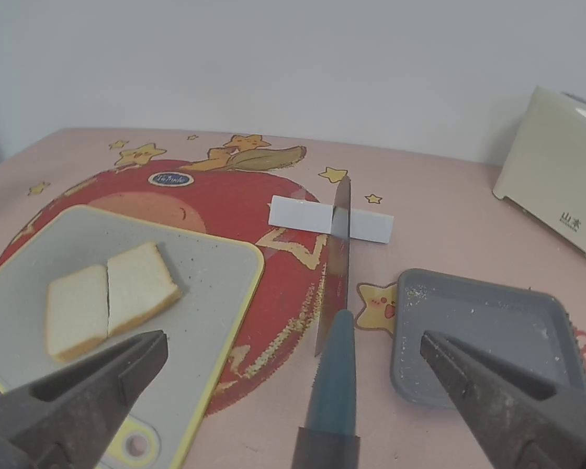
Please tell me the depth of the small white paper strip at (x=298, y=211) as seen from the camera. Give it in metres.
0.258
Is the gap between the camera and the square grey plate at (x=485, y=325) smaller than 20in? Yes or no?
yes
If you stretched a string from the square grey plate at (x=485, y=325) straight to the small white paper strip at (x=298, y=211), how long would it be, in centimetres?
19.1
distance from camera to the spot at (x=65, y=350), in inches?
5.8
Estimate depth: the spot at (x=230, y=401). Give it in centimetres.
15.2
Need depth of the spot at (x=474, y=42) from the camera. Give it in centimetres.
28.7
